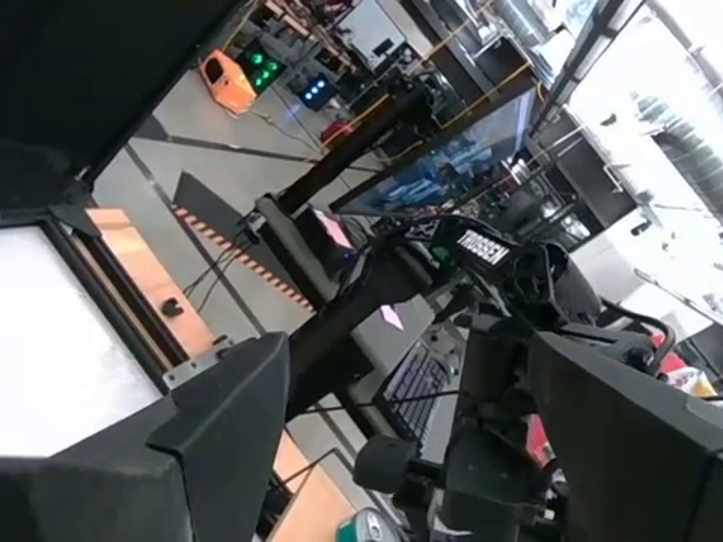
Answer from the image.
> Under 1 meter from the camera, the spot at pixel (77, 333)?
yes
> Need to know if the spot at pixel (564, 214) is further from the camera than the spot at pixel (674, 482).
yes
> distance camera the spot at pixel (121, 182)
2.51 meters
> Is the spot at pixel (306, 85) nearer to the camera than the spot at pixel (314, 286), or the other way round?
the spot at pixel (314, 286)
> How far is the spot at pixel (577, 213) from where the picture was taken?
4.56 meters
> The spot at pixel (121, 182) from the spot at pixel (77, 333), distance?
2.11 meters
